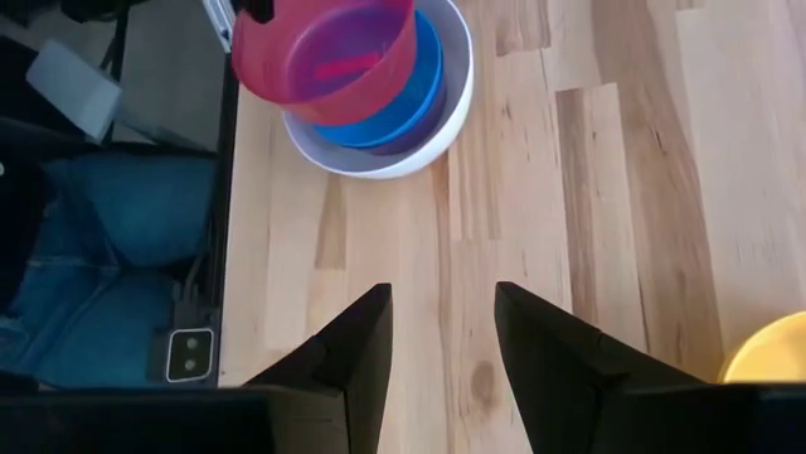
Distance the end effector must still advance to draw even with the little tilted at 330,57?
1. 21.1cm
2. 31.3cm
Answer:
1
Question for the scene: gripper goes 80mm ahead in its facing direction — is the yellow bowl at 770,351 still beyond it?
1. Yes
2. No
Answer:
1
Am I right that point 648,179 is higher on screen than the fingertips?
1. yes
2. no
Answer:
1
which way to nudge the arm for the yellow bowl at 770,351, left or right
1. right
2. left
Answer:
1
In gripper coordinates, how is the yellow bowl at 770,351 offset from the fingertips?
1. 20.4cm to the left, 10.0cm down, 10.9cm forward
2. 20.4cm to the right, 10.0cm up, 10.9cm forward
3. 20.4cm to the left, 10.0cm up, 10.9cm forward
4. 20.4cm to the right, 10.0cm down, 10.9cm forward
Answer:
4
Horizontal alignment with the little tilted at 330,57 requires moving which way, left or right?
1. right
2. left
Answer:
2
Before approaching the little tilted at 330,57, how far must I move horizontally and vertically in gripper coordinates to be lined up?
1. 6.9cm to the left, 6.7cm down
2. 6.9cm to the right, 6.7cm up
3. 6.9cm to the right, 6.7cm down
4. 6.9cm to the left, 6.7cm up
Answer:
4
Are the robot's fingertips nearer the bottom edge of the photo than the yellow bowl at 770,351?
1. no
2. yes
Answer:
1
